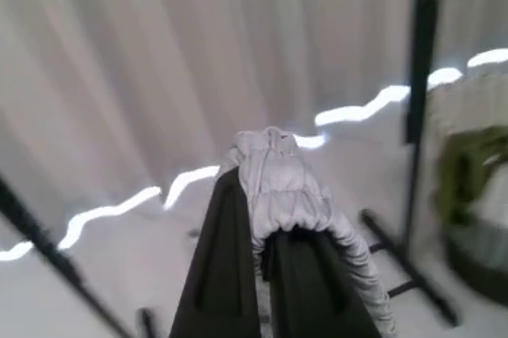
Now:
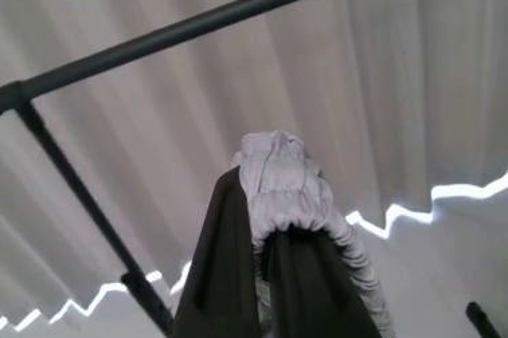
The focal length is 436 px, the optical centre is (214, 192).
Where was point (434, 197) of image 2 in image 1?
[320, 123]
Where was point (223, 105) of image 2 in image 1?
[96, 23]
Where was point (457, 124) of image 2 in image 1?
[334, 43]
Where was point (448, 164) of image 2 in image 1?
[329, 89]
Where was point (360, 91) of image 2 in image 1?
[241, 5]
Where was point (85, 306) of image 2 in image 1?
out of view
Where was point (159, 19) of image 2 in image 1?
out of view
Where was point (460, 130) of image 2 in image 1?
[337, 50]
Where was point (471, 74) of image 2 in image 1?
out of view
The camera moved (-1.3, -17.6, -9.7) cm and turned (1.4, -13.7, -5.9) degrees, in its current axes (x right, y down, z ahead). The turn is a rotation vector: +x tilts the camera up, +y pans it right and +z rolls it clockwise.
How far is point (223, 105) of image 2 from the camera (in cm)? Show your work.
Match in image 1: (96, 23)
Lens distortion: small
Corrected for the turn = (96, 23) rotated by (-1.4, 13.7, 5.9) degrees = (220, 34)
Disparity in y = 34 - 105 = -71 px
Pixels from centre = 34 - 192 = -158 px
Depth = (focal length * move down - pixels from centre * move ahead) / disparity = (436 * (-17.6) - (-158) * (-9.7)) / (-71) = (-7673.6 - 1532.6) / (-71) = -9206.2 / (-71) = 129.7 cm
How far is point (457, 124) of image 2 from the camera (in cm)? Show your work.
Match in image 1: (334, 43)
Lens distortion: small
Corrected for the turn = (334, 43) rotated by (-1.4, 13.7, 5.9) degrees = (471, 60)
Disparity in y = 60 - 124 = -64 px
Pixels from centre = 60 - 192 = -132 px
Depth = (focal length * move down - pixels from centre * move ahead) / disparity = (436 * (-17.6) - (-132) * (-9.7)) / (-64) = (-7673.6 - 1280.4) / (-64) = -8954 / (-64) = 139.9 cm
